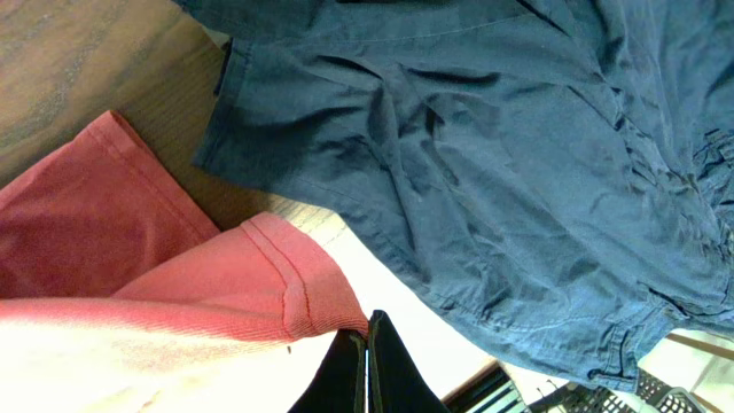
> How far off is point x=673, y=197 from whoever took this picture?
10.3in.
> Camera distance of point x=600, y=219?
9.6in.
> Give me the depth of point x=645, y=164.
9.7in.
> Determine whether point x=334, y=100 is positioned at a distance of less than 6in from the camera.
Nope.
